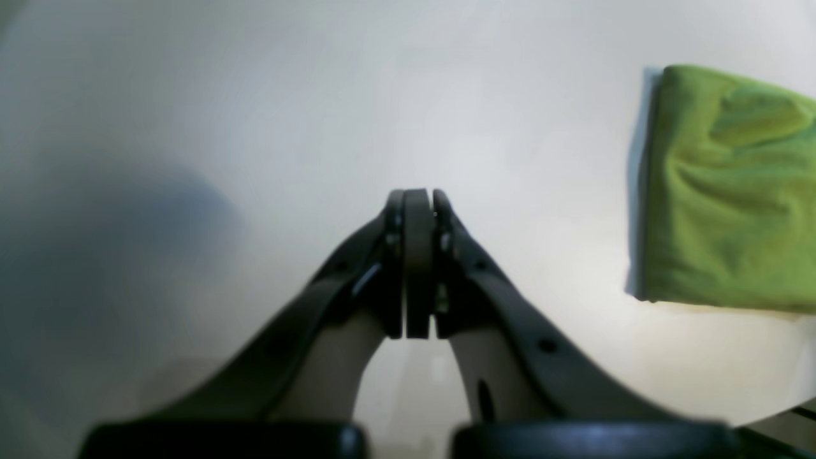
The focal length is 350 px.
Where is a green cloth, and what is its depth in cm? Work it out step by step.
Location: (729, 241)
Edge pixels: (727, 305), (740, 77)
Size in pixels = √((740 - 727)² + (305 - 77)²) = 228 px
Real size ≈ 14.2 cm
Distance from the camera = focal length · real size / size in pixels = 350 · 14.2 / 228 = 21.8 cm
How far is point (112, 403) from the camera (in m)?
0.18
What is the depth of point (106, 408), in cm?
18.0
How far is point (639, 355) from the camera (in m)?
0.21
